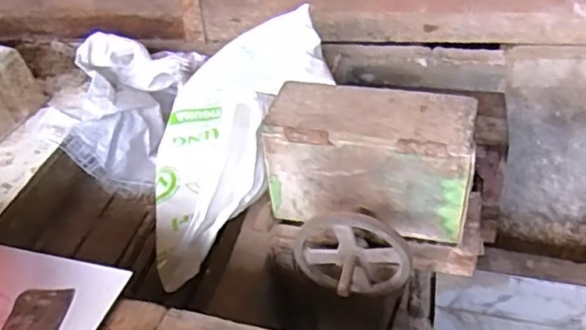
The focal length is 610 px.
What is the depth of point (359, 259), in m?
0.99
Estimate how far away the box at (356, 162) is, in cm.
110.5
